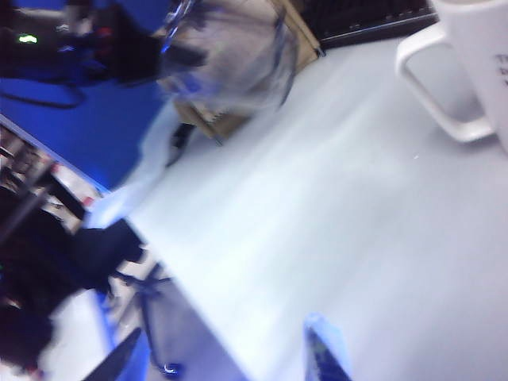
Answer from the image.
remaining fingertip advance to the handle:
16 cm.
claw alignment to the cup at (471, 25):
Right: 10 cm and up: 6 cm.
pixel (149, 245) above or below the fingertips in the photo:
Above.
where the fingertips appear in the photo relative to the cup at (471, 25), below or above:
Below.
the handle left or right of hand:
Right.
